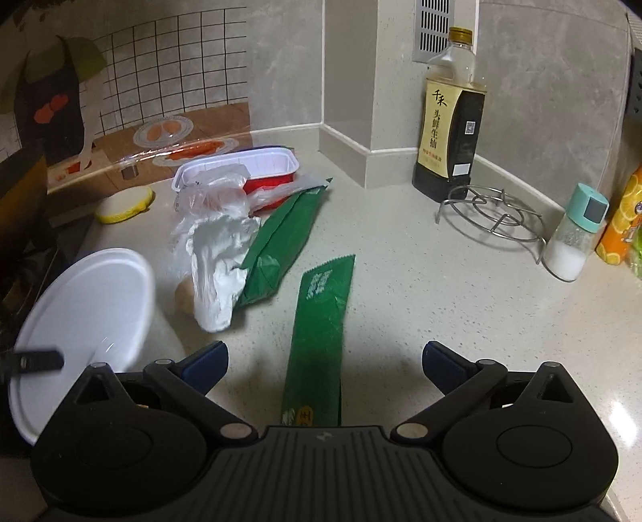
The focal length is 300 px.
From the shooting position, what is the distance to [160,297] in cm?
27.6

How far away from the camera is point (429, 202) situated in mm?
427

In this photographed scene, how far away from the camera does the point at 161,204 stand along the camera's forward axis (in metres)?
0.428

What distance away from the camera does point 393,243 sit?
0.347 metres

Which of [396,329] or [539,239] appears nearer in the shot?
[396,329]

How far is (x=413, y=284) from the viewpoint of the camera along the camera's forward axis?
0.296m

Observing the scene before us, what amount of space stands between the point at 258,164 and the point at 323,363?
14.01 inches

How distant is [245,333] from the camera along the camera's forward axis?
0.815ft

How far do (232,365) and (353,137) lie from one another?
1.341ft

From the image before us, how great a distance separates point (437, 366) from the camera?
0.394ft

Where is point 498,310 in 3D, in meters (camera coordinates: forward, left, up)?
(0.266, -0.178, -0.039)

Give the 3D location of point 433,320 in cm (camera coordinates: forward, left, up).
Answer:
(26.0, -10.1, -4.4)

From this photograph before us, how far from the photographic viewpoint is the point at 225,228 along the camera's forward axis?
0.261m

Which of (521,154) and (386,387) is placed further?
(521,154)

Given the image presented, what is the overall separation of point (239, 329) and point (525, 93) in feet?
1.637

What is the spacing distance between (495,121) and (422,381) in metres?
0.431

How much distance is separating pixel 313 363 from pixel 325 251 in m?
0.164

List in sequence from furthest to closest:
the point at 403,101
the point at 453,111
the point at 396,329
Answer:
the point at 403,101 > the point at 453,111 > the point at 396,329

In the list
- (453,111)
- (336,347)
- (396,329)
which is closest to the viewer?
(336,347)

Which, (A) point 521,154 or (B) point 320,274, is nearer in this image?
(B) point 320,274

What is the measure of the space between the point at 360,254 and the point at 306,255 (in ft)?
0.199

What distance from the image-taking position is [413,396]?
0.205 meters

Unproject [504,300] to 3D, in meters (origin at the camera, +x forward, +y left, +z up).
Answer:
(0.276, -0.193, -0.030)
